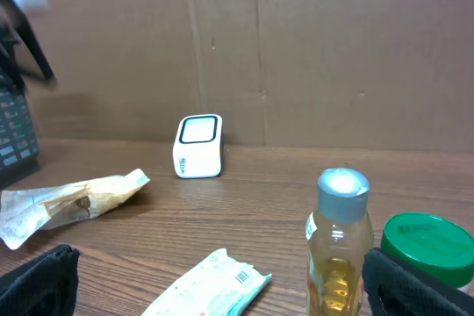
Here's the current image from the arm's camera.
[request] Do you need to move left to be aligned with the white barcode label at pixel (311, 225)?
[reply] No.
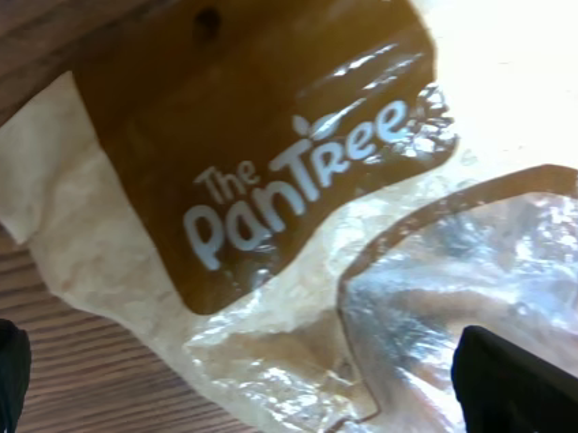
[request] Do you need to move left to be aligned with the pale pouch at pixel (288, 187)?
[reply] No.
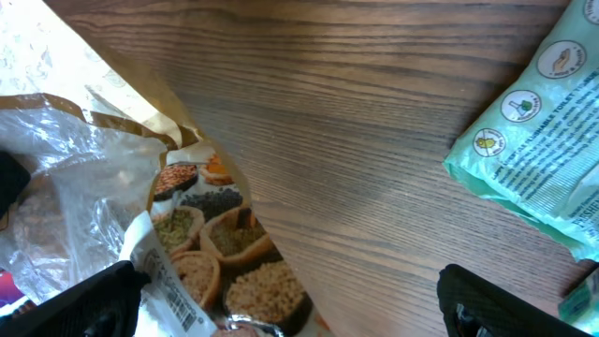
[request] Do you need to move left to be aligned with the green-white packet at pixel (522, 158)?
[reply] No.
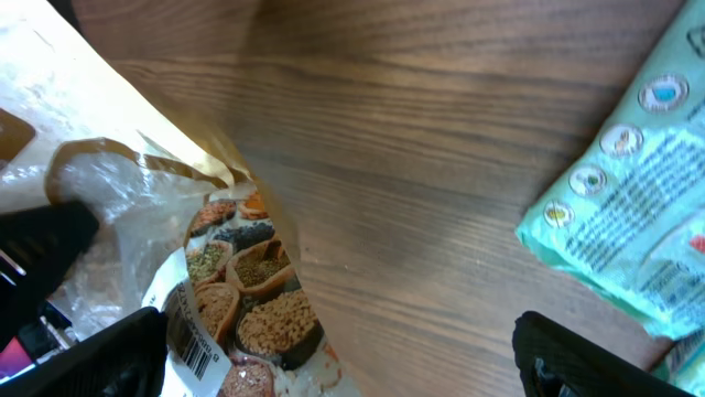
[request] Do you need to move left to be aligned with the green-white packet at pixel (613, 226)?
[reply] No.
